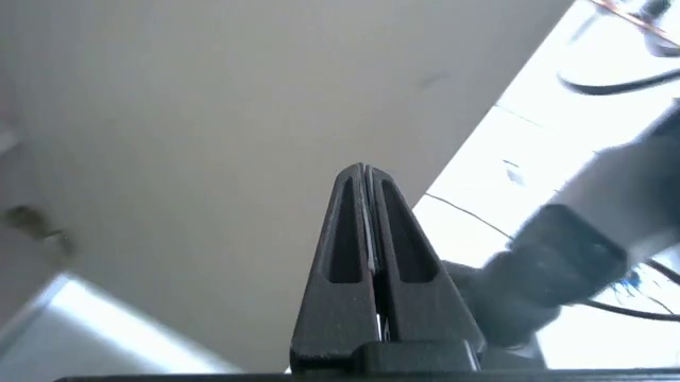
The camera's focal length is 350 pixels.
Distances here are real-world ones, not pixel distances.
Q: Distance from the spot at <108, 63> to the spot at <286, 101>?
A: 6.3 inches
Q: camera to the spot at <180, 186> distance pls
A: 15.5 inches
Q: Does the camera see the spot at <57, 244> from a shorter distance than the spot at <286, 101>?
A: no
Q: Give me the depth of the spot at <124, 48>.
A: 11.5 inches
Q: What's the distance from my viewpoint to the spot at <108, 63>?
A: 11.9 inches
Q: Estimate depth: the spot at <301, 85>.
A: 12.0 inches
